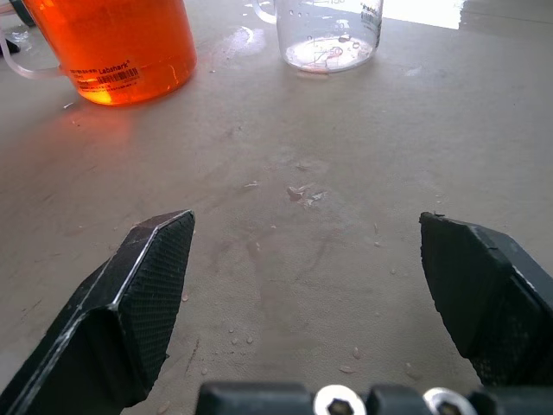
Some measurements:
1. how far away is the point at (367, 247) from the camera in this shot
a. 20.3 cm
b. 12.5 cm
b
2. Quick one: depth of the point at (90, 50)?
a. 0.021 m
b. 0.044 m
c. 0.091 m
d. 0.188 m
d
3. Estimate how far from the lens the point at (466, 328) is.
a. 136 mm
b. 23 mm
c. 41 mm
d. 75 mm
d
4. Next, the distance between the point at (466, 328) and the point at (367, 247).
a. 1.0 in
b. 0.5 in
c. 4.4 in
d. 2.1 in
d
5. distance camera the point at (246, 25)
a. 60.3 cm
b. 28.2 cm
b
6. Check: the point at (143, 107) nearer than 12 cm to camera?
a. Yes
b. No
b
